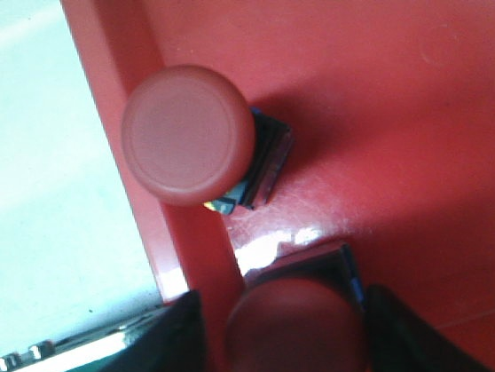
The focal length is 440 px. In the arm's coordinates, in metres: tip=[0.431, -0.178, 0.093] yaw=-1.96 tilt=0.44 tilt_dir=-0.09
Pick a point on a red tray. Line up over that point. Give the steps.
Red tray: pixel (424, 108)
Where the gripper would land: (292, 322)
Gap right in the image ≈ 0.049 m
Gap up in the image ≈ 0.074 m
Image right, in the arm's axes = (cos(yaw), sin(yaw)) = (cos(-1.96), sin(-1.96)) = (-0.379, -0.925)
Image up, in the arm's axes = (-sin(yaw), cos(yaw)) = (0.925, -0.379)
Move = gap right × image right + gap up × image up = 0.049 × (-0.379, -0.925) + 0.074 × (0.925, -0.379) = (0.050, -0.073) m
Goal = tip + move = (0.431, -0.178) + (0.050, -0.073) = (0.481, -0.251) m
Distance to move = √(0.050² + (-0.073)²) = 0.088 m
Already lined up (within 0.02 m)? 0.088 ≥ 0.02, so no
